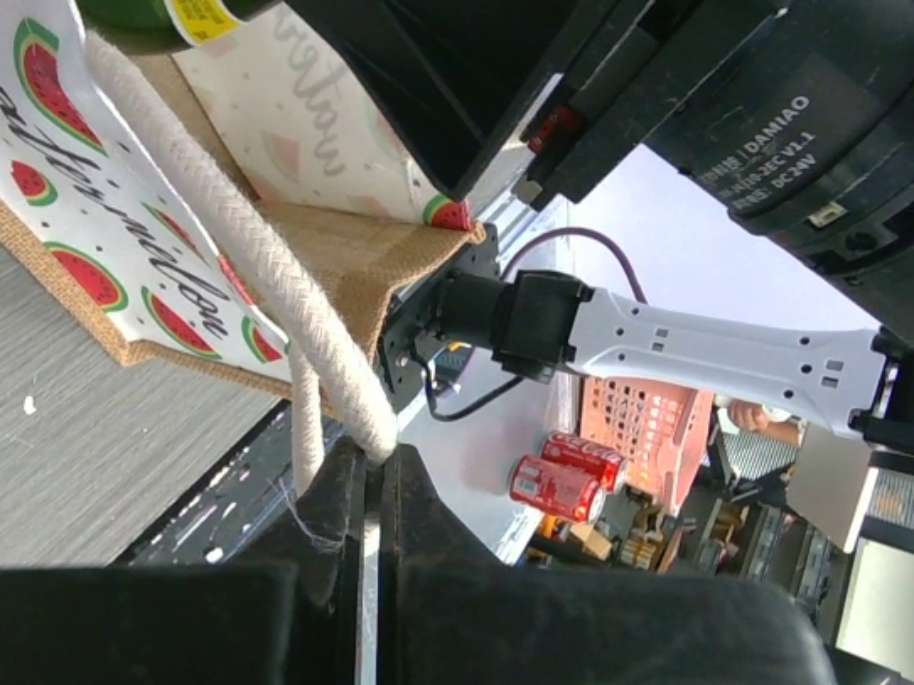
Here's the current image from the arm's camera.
Does the TCP fall short of the green bottle near 147,5 after 90 millimetres along its heading? True or false?
true
Where does the green bottle near 147,5 sit, left or right, with respect to the gripper?
left
